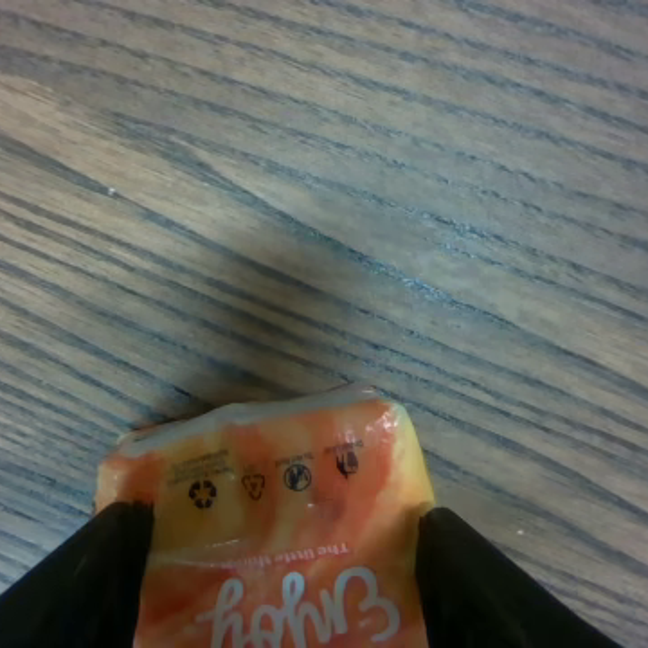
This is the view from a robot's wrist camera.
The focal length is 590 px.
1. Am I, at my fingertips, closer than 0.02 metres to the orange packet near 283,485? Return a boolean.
True
